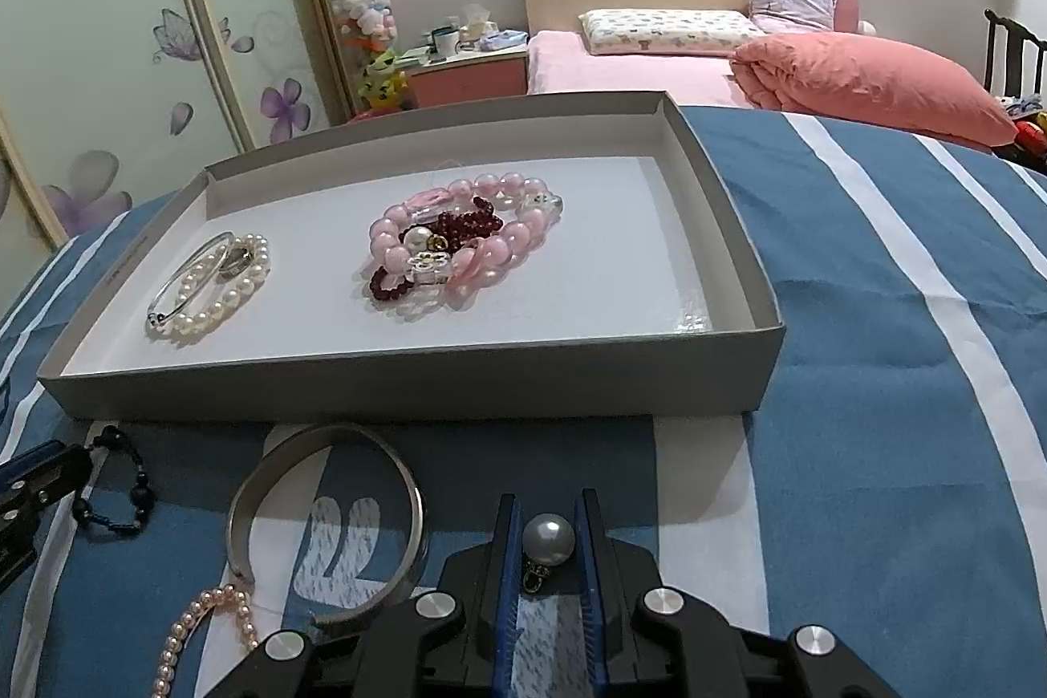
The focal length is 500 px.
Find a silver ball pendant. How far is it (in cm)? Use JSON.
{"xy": [547, 535], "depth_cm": 11.7}
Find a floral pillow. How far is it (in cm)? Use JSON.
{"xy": [663, 31], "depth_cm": 134.5}
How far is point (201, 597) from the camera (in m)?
0.115
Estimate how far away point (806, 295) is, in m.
0.177
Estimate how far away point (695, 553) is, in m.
0.120
